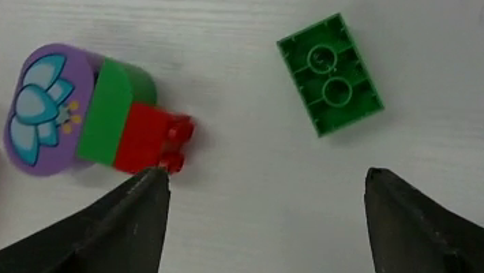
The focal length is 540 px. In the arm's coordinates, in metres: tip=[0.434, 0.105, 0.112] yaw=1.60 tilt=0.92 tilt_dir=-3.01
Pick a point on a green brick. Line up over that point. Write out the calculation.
Green brick: pixel (321, 55)
Spot straight below the gripper: (300, 161)
Error right in the picture: about 0.011 m
Error up in the picture: about 0.049 m
Picture right, in the arm's axes = (cos(yaw), sin(yaw)) = (cos(1.60), sin(1.60)) = (-0.029, 1.000)
Picture up, in the arm's axes = (-sin(yaw), cos(yaw)) = (-1.000, -0.029)
Move = error right * picture right + error up * picture up = 0.011 * (-0.029, 1.000) + 0.049 * (-1.000, -0.029) = (-0.049, 0.010) m
Target = tip + move = (0.434, 0.105) + (-0.049, 0.010) = (0.385, 0.115) m
Distance to move = sqrt((-0.049)^2 + 0.010^2) = 0.050 m
Lined up already (within 0.02 m)? 0.050 >= 0.02, so no
